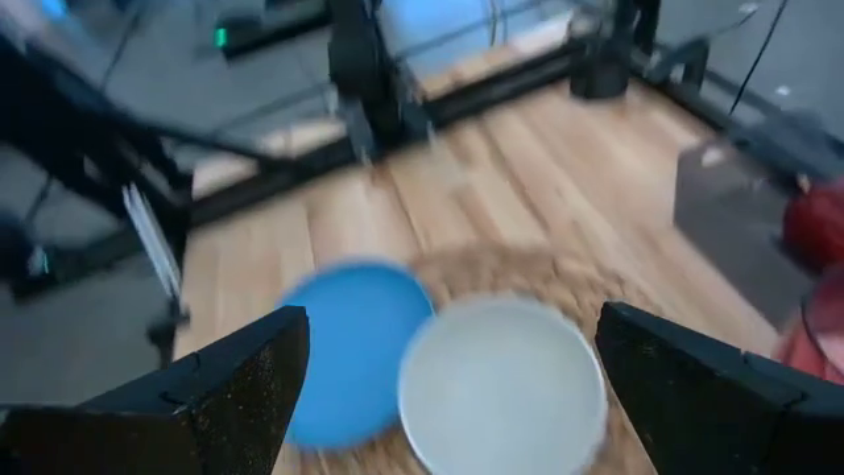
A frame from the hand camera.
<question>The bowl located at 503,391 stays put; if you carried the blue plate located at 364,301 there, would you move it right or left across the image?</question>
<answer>Right.</answer>
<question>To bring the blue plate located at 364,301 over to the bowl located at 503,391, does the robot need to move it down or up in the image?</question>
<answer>Down.</answer>
